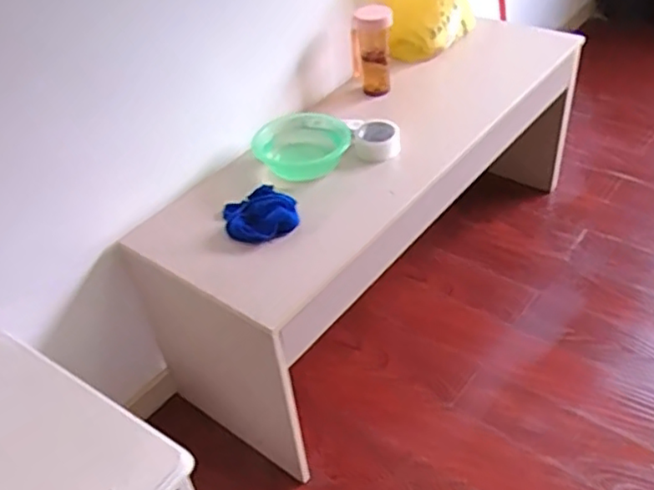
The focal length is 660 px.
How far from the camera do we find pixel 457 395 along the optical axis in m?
1.495

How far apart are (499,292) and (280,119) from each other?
735mm

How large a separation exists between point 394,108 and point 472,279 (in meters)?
0.505

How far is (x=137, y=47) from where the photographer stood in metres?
1.180

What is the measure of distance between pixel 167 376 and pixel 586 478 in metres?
0.912

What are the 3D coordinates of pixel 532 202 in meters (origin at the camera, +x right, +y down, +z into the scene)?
(0.644, -0.134, 2.068)

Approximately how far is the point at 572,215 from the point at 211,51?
1173mm

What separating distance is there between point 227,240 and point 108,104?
33.0 centimetres

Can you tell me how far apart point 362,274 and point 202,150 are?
1.881ft

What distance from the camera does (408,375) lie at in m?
1.529

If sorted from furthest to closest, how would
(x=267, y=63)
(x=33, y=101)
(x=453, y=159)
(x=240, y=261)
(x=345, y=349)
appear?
(x=267, y=63) → (x=345, y=349) → (x=453, y=159) → (x=240, y=261) → (x=33, y=101)

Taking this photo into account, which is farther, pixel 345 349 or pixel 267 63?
pixel 267 63

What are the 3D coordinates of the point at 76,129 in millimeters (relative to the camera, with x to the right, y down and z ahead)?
(-456, -210, 1194)

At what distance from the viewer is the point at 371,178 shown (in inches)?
54.95

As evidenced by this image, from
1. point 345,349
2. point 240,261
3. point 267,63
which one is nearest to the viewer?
point 240,261

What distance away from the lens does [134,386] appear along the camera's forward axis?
1462 mm

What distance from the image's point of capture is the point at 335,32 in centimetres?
165.3

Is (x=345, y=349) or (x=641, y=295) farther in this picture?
(x=641, y=295)

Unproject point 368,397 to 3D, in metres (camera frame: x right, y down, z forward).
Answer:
(0.093, 0.341, 1.466)

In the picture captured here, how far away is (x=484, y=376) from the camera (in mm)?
1535

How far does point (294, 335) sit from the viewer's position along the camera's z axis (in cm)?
113.7

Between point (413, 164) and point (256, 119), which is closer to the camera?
point (413, 164)

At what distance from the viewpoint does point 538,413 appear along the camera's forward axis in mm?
1445
